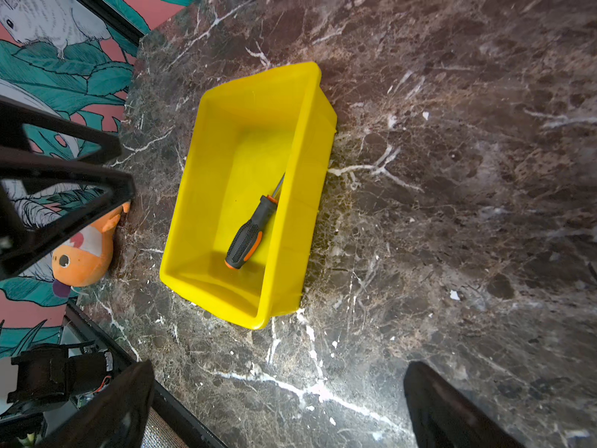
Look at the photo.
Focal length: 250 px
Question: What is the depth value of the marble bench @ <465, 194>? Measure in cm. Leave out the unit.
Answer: 22.3

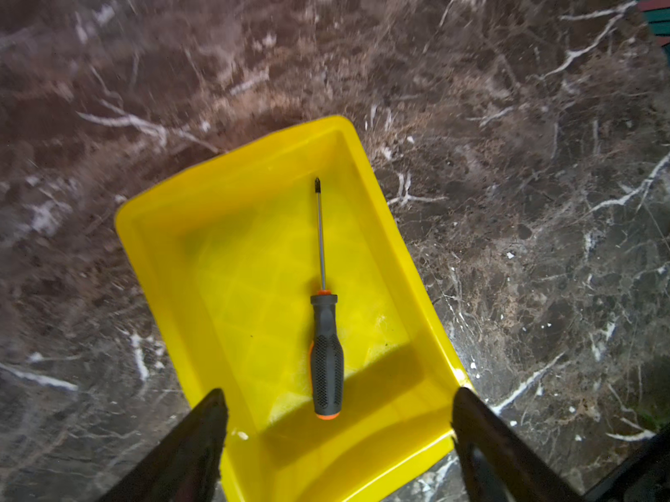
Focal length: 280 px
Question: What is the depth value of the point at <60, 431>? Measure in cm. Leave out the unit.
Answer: 24.3

